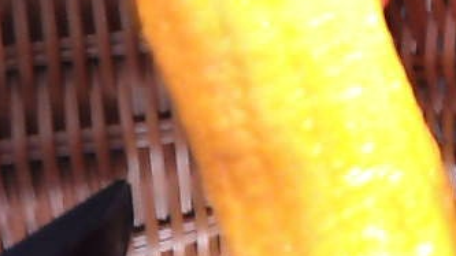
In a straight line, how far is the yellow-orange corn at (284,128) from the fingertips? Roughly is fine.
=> approx 0.02m
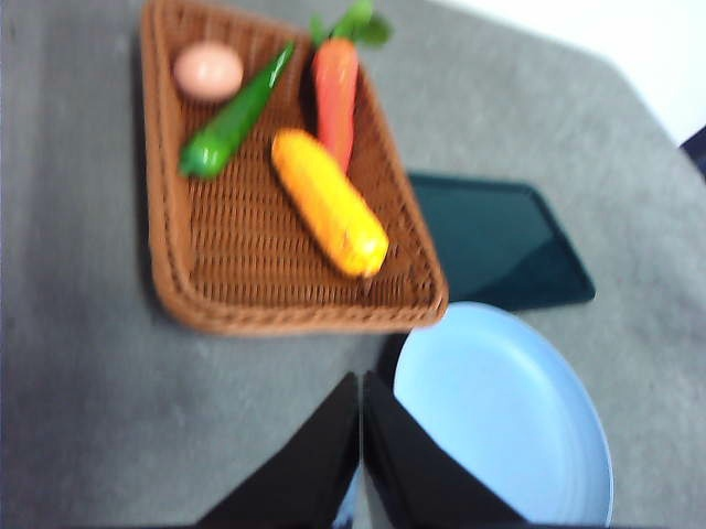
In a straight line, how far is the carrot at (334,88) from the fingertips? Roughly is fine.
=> approx 0.36m
